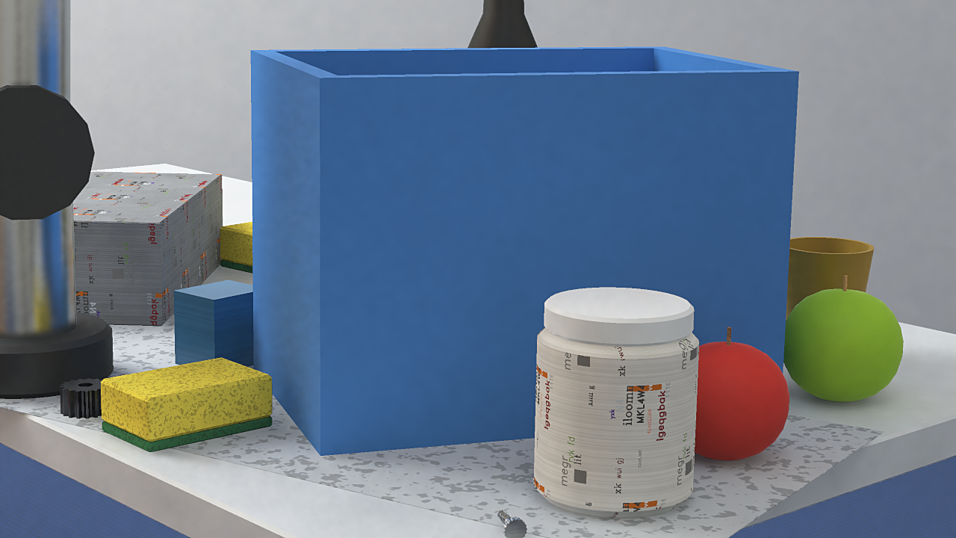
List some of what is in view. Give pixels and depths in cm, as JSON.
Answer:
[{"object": "jar", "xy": [616, 402], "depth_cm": 89.3}, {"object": "sponge", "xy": [186, 403], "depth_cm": 102.0}]

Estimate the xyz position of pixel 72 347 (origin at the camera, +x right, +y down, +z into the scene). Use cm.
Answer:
(-26.3, 5.1, 112.1)

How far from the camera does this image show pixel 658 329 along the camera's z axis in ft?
2.929

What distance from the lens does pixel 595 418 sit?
2.942 ft

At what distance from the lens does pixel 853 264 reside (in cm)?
122.0

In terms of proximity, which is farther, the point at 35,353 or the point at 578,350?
the point at 35,353

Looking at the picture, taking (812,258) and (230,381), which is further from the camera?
(812,258)

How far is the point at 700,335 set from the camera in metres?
1.072

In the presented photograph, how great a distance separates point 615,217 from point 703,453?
15.1 centimetres

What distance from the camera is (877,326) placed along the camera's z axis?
1.110 m

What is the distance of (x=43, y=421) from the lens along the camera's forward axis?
3.511ft

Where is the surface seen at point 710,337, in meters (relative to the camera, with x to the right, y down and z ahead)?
(0.145, 0.042, 1.075)

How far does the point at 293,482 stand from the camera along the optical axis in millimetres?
963

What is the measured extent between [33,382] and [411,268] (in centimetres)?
27.9

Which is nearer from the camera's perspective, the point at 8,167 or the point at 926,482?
the point at 8,167

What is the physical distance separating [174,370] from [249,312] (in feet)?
0.459

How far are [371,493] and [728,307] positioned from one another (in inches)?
10.59

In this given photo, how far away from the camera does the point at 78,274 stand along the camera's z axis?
1.310 m
